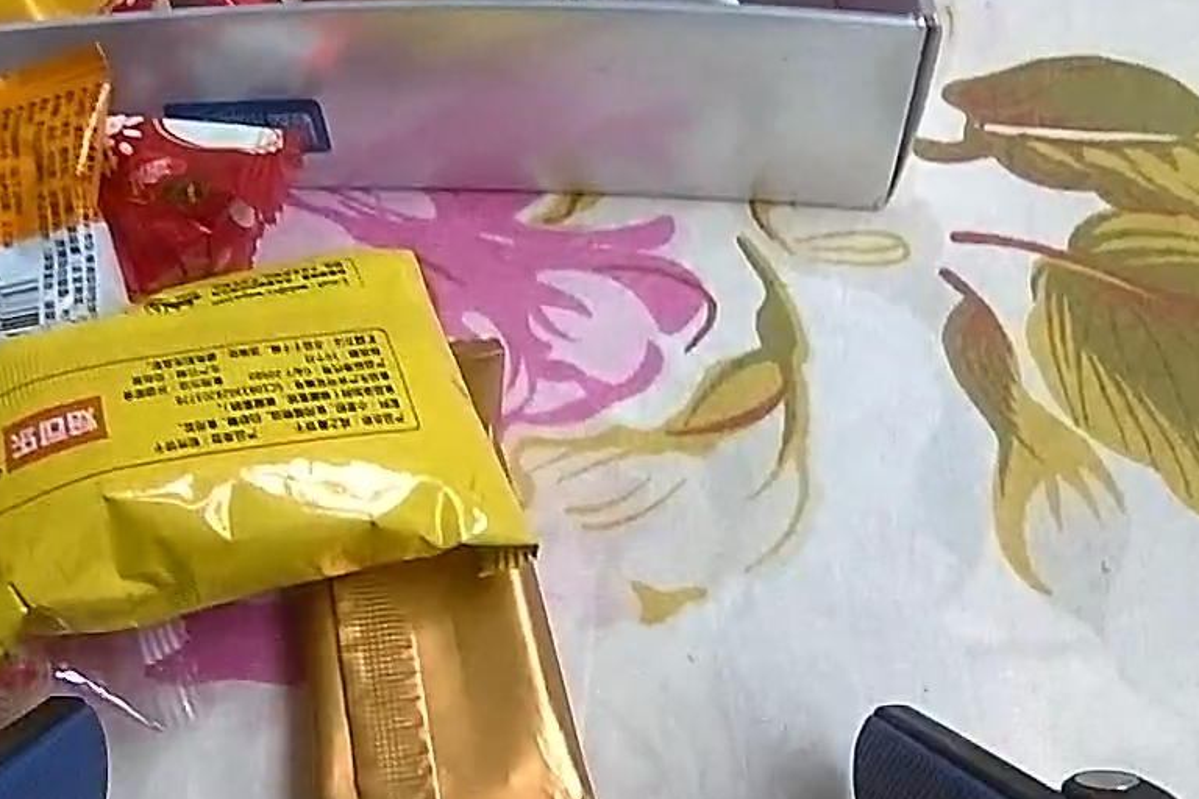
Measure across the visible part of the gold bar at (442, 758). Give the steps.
True size ≈ 3.6 cm
Opposite edges: (316, 776), (579, 740)
Apparent size = √((579 - 316)² + (776 - 740)²) = 265 px
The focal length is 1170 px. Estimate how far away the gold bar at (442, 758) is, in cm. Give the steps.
Depth = focal length × true size / apparent size = 1170 × 3.6 / 265 = 15.9 cm
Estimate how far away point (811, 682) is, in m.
0.166
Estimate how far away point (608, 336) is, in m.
0.203
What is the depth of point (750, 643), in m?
0.170
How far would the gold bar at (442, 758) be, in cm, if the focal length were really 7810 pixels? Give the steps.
Depth = focal length × true size / apparent size = 7810 × 3.6 / 265 = 106.1 cm
